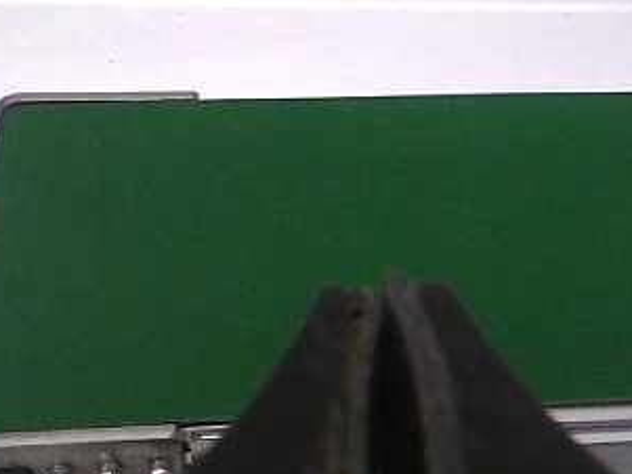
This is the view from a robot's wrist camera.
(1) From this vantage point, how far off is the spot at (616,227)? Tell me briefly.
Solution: The spot at (616,227) sits 37.7 centimetres from the camera.
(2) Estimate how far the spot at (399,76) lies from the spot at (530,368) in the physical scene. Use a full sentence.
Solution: The spot at (530,368) and the spot at (399,76) are 24.5 centimetres apart.
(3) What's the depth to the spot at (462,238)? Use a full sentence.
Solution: Measured from the camera, the spot at (462,238) is 37.3 centimetres away.
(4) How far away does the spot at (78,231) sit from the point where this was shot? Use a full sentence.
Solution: In this image, the depth of the spot at (78,231) is roughly 37.0 centimetres.
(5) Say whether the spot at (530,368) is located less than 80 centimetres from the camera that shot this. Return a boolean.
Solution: True
